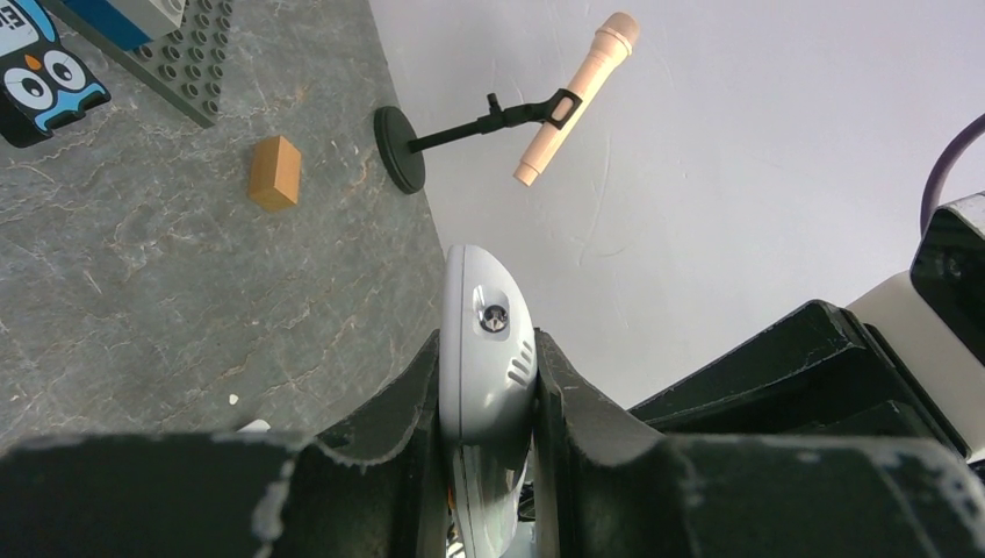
Question: Figure out the length of the orange-brown block @ <275, 174>.
Answer: roughly 58 millimetres

Question: distance the orange-brown block @ <275, 174> and the blue owl toy @ <52, 90>
Answer: roughly 142 millimetres

Question: Is the orange-brown block @ <275, 174> or is the blue owl toy @ <52, 90> the farther one from the camera?
Answer: the orange-brown block

